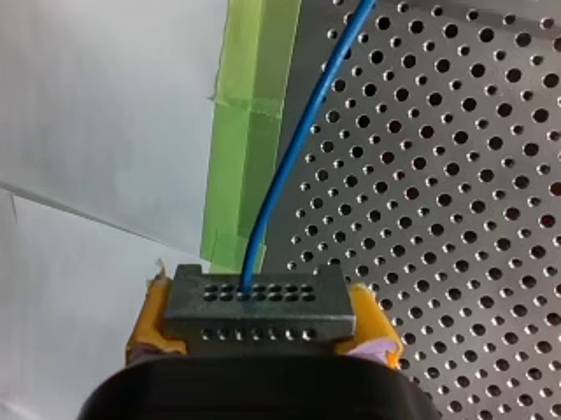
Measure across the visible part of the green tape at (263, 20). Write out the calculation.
Physical span ≈ 4.8 cm
Opposite edges: (214, 128), (278, 138)
Span in the image = √((278 - 214)² + (138 - 128)²) = 65 px
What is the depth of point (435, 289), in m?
0.35
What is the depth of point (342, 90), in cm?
34.9
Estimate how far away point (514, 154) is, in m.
0.32
